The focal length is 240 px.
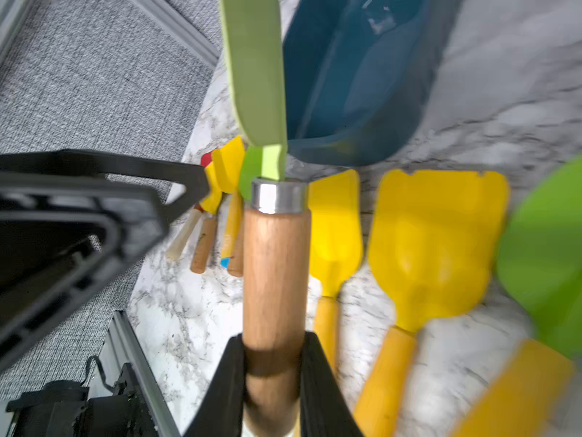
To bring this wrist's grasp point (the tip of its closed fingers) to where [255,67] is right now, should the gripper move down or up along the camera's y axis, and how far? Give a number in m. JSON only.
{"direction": "up", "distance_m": 0.086}

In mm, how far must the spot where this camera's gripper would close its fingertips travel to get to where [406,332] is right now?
107

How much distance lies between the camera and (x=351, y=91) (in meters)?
0.28

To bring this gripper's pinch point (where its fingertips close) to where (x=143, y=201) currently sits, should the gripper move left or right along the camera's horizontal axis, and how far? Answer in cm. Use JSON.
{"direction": "left", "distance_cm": 3.7}

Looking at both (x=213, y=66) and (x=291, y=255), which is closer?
(x=291, y=255)

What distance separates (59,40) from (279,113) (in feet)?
2.50

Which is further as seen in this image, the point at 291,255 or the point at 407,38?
the point at 407,38

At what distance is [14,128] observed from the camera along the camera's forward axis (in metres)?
0.46

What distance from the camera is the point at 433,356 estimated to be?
16.2cm

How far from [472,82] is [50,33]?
0.79 m

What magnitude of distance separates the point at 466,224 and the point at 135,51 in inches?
32.02

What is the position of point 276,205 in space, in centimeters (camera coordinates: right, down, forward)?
(-0.5, -0.4, 7.1)

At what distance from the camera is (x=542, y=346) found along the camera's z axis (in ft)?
0.42

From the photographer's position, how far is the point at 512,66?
0.595 feet

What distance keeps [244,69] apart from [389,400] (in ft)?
0.58

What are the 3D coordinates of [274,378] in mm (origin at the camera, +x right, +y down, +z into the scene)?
(-6, 47, 77)

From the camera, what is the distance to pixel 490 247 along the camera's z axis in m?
0.15

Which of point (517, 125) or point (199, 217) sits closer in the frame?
point (517, 125)

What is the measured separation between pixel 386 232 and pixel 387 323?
0.06 metres

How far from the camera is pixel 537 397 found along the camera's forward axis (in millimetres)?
121

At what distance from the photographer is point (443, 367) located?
15.7cm

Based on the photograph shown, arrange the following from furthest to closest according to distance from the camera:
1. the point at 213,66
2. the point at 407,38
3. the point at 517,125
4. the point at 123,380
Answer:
the point at 213,66 > the point at 123,380 > the point at 407,38 > the point at 517,125

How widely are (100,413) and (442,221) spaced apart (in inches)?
19.12

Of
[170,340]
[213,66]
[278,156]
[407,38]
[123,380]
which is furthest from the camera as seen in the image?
[213,66]

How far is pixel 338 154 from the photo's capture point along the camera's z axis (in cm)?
20.6

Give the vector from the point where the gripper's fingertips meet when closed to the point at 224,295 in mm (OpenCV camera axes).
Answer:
(-81, 46, 224)

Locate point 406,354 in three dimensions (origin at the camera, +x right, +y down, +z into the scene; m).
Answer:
(0.070, 0.078, 0.159)
